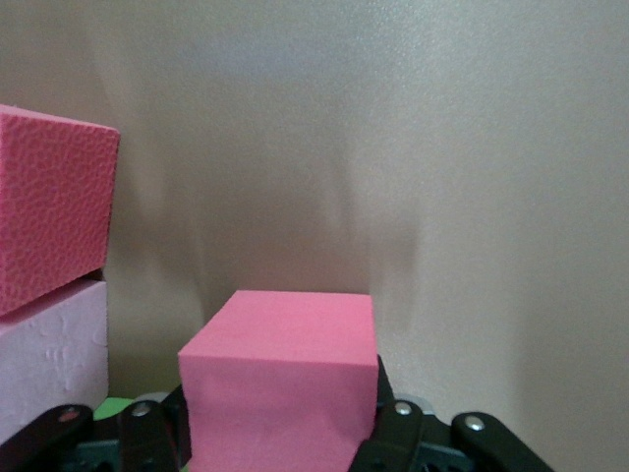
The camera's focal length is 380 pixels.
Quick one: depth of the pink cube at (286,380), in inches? 4.4 in
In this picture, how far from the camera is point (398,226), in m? 0.160 m
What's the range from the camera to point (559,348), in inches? 6.6 in
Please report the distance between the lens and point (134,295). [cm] 17.1 cm
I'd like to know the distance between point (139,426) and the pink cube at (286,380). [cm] 4.2 cm
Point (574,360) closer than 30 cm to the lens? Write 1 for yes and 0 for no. 1
